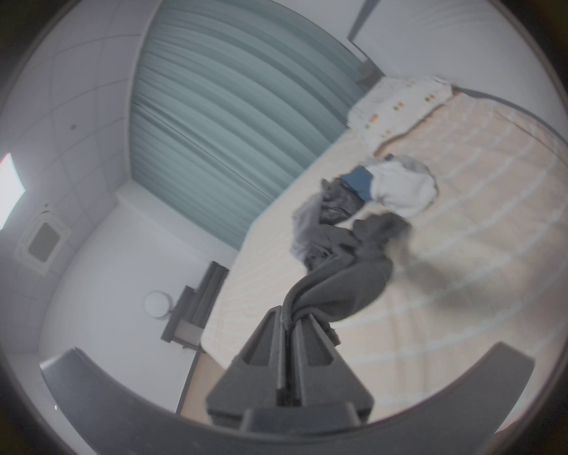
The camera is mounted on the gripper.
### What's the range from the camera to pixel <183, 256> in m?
It's about 2.70 metres away.

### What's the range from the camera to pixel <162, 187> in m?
It's about 2.24 metres away.

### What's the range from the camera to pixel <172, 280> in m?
It's about 2.39 metres away.

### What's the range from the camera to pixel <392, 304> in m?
It's about 0.23 metres away.

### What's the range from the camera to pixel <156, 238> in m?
It's about 2.48 metres away.

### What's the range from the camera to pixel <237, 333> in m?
It's about 0.64 metres away.

